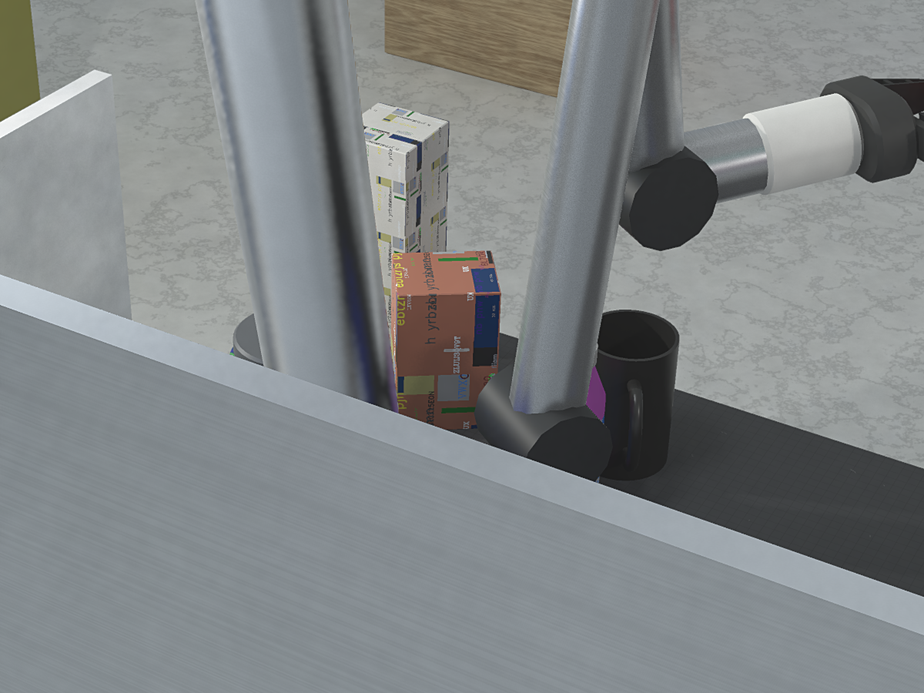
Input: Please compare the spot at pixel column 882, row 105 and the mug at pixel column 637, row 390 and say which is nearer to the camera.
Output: the spot at pixel column 882, row 105
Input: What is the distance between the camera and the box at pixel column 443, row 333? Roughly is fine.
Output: 1.44 metres
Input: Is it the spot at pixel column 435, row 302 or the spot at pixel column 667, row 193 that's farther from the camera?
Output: the spot at pixel column 435, row 302
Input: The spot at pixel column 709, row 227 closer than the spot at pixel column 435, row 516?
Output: no
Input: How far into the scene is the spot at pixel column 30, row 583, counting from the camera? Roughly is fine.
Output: 0.92 metres
